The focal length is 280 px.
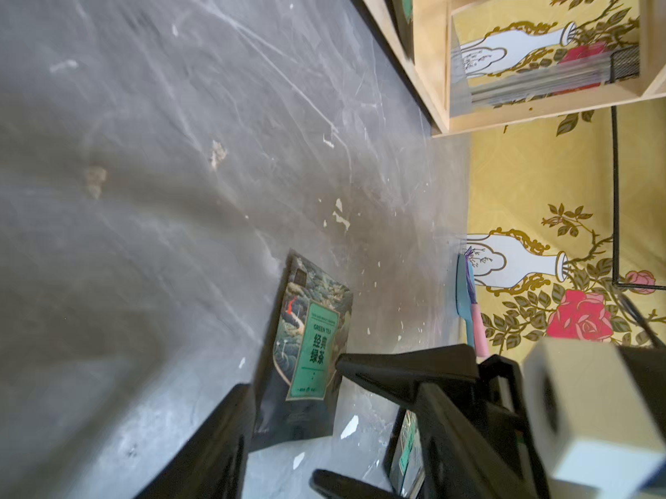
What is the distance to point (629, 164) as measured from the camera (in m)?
0.598

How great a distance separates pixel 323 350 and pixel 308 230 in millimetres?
73

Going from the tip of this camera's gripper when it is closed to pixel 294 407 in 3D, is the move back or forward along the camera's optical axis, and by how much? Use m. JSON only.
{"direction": "forward", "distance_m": 0.063}

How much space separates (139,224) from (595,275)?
0.830 meters

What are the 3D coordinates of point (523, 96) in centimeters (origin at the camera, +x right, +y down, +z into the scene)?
(49.7, -37.5, 72.1)

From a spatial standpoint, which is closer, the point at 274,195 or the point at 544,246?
the point at 274,195

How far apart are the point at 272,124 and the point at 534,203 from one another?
2.503ft

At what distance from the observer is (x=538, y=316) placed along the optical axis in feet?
2.177

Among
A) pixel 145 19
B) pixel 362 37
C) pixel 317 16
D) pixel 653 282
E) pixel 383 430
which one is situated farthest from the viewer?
pixel 653 282

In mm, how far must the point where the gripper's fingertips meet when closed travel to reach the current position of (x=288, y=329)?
63

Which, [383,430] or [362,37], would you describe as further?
[383,430]

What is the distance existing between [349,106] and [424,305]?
27.4cm

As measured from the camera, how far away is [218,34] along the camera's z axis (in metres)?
0.113

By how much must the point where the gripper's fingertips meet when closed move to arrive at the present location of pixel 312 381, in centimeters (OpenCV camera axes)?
(-1.2, 2.7, 7.5)

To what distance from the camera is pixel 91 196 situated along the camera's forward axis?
8.1 centimetres

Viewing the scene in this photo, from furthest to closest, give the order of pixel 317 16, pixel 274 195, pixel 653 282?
pixel 653 282, pixel 317 16, pixel 274 195

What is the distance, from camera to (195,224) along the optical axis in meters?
0.108

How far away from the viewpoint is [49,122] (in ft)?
0.239

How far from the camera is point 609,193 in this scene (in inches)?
24.30

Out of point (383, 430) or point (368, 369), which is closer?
point (368, 369)

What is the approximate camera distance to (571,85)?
666mm

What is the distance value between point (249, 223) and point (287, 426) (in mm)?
107

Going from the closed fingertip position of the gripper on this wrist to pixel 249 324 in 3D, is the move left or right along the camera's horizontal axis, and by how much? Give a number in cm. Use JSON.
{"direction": "left", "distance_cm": 3.9}

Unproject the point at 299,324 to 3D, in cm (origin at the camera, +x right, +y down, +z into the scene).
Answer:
(-1.9, 4.0, 16.2)

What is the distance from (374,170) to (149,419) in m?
0.211

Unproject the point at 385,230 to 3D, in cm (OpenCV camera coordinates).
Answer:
(5.0, -1.8, 26.6)

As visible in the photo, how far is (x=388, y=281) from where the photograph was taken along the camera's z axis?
0.275m
